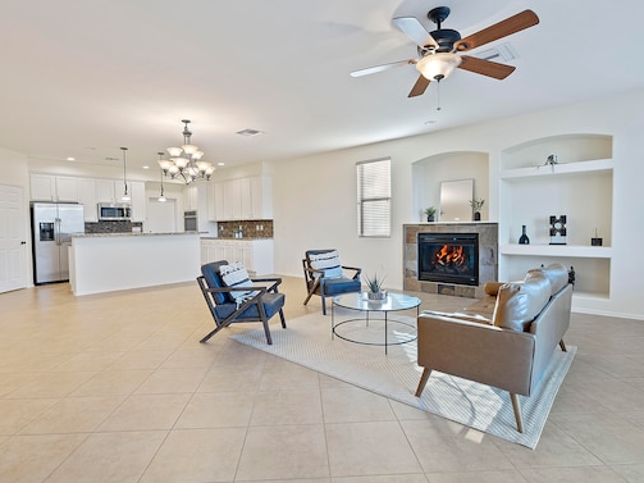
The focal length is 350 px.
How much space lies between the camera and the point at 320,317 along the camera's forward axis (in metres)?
4.53

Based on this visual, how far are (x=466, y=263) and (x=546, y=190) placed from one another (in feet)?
5.08

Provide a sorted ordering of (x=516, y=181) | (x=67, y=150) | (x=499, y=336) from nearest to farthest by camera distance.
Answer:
(x=499, y=336)
(x=516, y=181)
(x=67, y=150)

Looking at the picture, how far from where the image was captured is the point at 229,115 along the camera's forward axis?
4765mm

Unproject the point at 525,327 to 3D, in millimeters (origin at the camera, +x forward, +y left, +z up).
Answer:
(2164, -1254, -532)

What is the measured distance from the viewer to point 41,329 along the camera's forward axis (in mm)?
4079

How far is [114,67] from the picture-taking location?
324cm

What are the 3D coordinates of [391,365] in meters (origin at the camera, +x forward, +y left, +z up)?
(2.98, -0.59, -1.07)

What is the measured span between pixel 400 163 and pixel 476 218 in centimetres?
166

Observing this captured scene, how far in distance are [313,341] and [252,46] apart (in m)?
2.80

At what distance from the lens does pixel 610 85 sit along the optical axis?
3.98m

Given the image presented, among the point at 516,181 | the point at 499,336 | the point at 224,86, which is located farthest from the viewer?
the point at 516,181

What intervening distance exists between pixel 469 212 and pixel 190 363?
486 cm

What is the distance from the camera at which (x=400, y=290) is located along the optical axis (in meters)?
6.35

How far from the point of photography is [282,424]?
2131mm

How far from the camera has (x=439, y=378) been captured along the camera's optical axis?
2.74 m

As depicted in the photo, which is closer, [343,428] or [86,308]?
[343,428]

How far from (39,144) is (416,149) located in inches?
265

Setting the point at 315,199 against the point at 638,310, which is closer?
the point at 638,310

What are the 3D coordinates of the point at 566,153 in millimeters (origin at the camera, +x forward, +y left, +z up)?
(5017, -3468, 1251)

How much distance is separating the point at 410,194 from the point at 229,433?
5107 millimetres

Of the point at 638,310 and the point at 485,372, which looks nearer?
the point at 485,372

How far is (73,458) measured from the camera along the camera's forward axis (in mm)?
1824
